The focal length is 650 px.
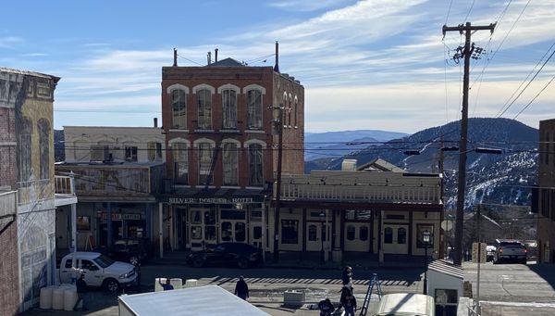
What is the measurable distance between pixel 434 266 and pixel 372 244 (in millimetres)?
14313

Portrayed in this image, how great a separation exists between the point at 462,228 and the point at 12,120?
1821cm

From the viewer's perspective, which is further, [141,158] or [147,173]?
[141,158]

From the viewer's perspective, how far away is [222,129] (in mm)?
36500

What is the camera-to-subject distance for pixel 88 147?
4466 cm

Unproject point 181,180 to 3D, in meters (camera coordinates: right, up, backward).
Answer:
(-5.53, -1.28, -37.28)

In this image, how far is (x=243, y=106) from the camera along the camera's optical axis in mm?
36125

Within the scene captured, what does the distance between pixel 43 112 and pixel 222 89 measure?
42.0 ft

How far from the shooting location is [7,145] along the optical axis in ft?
74.3

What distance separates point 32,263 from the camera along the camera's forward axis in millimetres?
24156

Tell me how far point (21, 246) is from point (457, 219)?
674 inches

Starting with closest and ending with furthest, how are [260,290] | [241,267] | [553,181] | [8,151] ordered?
1. [8,151]
2. [260,290]
3. [241,267]
4. [553,181]

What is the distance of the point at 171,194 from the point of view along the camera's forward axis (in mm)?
35875

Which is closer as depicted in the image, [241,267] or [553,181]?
[241,267]

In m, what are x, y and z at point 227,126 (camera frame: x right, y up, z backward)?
(-2.85, 1.78, -36.56)

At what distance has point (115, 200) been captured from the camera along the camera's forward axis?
1398 inches

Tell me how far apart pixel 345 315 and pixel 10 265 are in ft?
38.6

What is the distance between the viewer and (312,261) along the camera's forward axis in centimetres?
3412

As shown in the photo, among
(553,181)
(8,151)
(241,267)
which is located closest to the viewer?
(8,151)

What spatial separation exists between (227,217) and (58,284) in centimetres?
1268

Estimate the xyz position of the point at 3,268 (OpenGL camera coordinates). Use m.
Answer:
(-9.41, -3.78, -22.16)

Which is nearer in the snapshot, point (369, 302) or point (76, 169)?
point (369, 302)

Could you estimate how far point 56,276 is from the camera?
86.3 ft
